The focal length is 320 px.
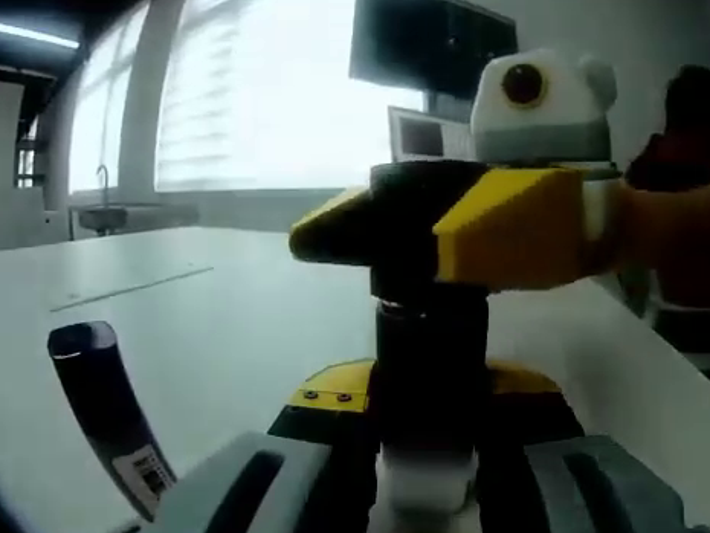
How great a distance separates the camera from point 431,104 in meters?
1.10

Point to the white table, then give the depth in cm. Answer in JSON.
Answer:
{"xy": [220, 327], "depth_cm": 28.3}

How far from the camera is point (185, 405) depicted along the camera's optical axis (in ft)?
0.54

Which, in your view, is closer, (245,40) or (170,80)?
(245,40)

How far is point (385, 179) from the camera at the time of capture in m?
0.08

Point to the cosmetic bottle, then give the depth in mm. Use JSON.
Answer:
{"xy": [431, 388], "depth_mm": 89}

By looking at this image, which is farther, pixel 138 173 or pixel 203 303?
pixel 138 173

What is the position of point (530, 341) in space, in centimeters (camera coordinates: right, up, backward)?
(14.2, -6.7, -23.5)

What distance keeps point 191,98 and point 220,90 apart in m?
0.27

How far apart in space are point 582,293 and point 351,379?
36.1 centimetres

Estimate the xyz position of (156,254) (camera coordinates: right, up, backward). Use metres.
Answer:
(-0.437, 0.010, -0.610)

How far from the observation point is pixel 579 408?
0.14 meters

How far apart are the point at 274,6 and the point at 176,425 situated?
196.4 centimetres

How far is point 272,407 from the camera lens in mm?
174

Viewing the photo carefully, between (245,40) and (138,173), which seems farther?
(138,173)

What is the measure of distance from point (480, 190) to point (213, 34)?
2256 mm

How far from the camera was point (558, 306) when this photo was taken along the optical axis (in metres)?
0.30

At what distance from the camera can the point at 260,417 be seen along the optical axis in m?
0.16

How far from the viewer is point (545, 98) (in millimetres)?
125
